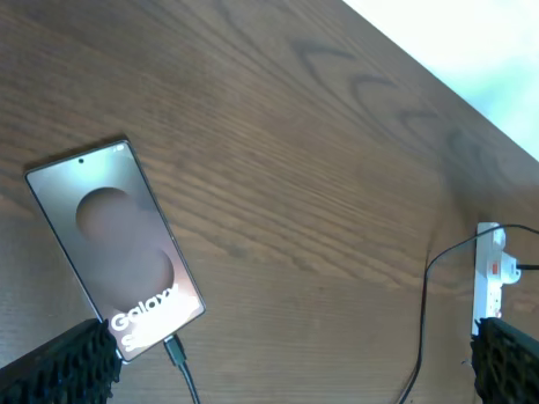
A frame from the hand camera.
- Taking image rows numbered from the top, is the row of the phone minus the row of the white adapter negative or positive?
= negative
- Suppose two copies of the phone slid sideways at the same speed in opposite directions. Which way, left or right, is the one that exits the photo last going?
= right
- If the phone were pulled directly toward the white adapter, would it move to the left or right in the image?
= right
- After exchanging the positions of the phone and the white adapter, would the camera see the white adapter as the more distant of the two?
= no
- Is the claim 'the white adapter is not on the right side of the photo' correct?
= no
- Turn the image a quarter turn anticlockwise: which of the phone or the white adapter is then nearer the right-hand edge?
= the white adapter
